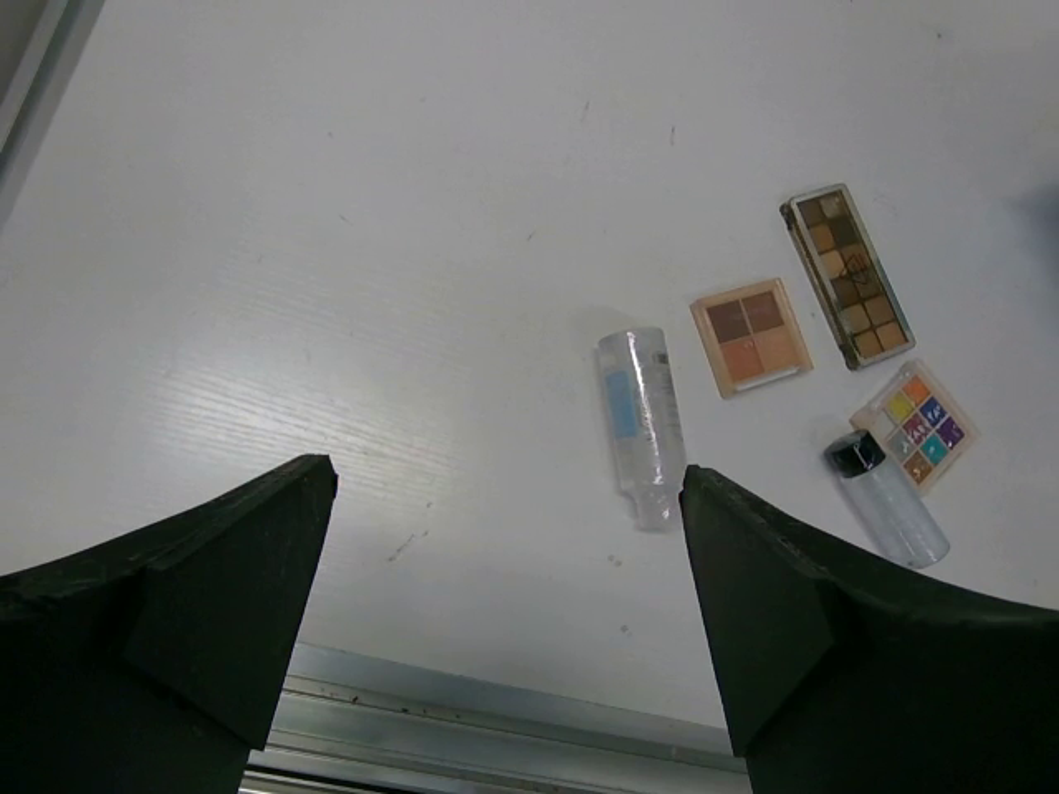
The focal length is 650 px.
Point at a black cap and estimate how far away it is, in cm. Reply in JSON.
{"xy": [854, 454], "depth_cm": 41.1}
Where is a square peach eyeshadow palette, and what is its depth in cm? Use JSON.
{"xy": [753, 336], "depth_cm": 43.3}
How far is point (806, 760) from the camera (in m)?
0.08
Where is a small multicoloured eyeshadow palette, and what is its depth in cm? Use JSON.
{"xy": [914, 424], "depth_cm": 45.0}
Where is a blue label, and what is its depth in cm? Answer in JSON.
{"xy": [621, 402], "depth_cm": 38.6}
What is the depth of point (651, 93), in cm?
45.6
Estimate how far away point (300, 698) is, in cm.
35.2
